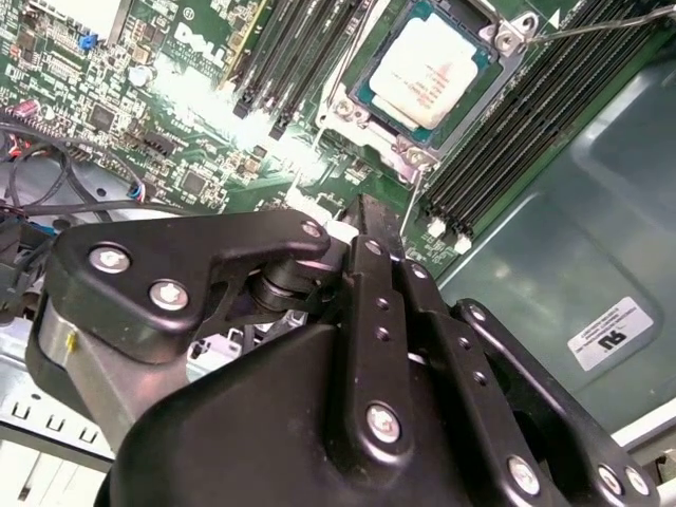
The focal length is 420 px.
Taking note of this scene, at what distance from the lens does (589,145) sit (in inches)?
8.78

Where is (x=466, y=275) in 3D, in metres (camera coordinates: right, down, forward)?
(0.080, 0.015, 0.258)

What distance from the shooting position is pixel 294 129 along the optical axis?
0.754 feet

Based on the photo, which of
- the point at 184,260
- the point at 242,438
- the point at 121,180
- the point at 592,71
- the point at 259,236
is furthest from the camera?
the point at 121,180

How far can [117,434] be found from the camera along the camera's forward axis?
0.214 feet

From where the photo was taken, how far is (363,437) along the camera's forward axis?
6.1cm

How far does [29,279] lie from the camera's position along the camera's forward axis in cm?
19.6

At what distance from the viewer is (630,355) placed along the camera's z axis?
5.79 inches

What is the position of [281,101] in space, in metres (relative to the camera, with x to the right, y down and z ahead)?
(-0.029, -0.077, 0.218)

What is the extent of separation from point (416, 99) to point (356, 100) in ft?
0.101

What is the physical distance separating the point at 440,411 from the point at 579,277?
13.3 cm

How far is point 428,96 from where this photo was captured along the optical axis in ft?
0.696

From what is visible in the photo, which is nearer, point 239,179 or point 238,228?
point 238,228

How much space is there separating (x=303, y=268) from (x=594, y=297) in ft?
0.430

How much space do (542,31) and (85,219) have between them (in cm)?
29.3

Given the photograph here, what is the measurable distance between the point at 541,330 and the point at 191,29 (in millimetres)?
219

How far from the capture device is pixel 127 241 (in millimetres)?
79

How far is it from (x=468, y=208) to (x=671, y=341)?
0.128m

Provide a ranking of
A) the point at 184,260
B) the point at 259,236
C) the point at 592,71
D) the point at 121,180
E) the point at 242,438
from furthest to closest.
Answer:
the point at 121,180
the point at 592,71
the point at 259,236
the point at 184,260
the point at 242,438

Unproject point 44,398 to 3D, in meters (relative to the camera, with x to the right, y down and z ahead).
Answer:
(-0.160, 0.082, 0.227)

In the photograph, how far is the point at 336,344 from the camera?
8.7cm

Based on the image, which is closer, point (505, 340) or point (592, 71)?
point (505, 340)

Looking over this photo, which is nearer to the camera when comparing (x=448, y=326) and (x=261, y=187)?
(x=448, y=326)
